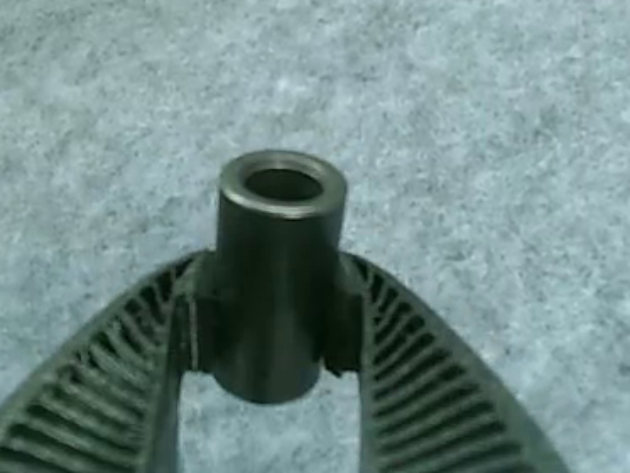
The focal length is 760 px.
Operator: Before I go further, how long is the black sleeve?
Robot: approx. 1.5in
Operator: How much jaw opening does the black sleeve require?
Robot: approx. 0.8in
